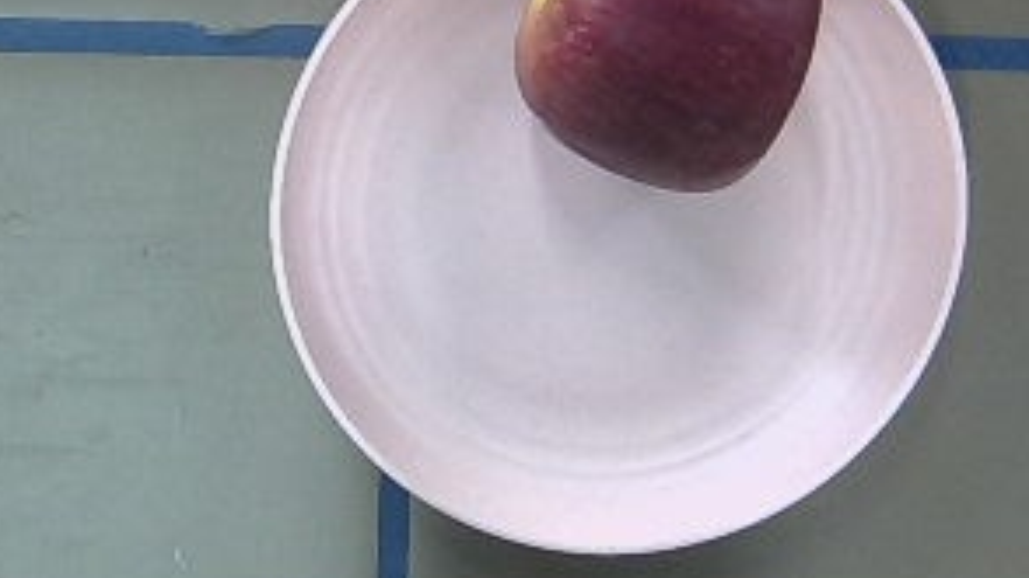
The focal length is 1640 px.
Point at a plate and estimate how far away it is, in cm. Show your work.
Pixel: (596, 362)
Edges: (271, 208), (967, 208)
Size in pixels = 967 - 271 = 696 px
Physical size ≈ 19.8 cm
Distance = focal length × physical size / size in pixels = 1640 × 19.8 / 696 = 46.7 cm
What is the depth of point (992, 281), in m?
0.495
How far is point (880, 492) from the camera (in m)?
0.507
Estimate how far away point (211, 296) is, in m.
0.499
